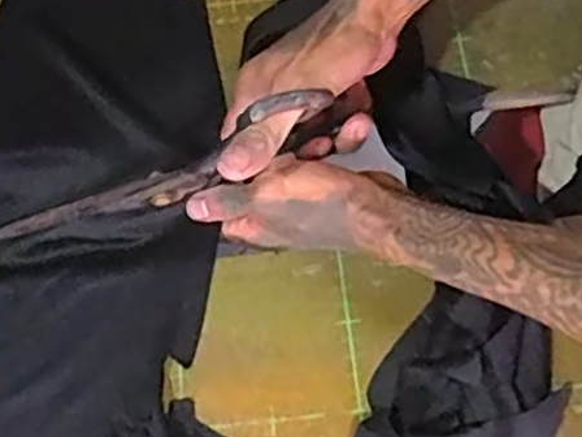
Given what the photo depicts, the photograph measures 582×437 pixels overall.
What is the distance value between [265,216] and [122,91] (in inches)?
6.01

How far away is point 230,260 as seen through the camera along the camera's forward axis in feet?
1.675

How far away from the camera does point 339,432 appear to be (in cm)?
48.1

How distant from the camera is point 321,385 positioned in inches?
19.33

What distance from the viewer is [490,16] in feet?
1.813

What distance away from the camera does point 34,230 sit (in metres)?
0.526

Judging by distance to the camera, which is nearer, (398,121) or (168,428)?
(168,428)

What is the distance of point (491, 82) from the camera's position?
1.784 ft

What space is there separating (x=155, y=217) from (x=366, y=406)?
17.6 centimetres

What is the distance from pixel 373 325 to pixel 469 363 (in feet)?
0.195

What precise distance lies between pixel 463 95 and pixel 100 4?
0.873ft

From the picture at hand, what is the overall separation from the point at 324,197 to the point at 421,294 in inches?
3.37

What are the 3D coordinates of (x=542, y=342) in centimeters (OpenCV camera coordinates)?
(14.1, 6.8, 47.2)

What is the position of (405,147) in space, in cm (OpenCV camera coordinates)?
(7.6, -4.8, 54.4)

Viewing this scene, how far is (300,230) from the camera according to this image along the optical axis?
492mm

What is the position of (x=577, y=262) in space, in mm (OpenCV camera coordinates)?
(137, 20, 400)

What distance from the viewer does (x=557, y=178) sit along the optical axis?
55.7cm

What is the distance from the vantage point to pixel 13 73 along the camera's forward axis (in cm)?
56.3

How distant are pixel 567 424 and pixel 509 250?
125 mm
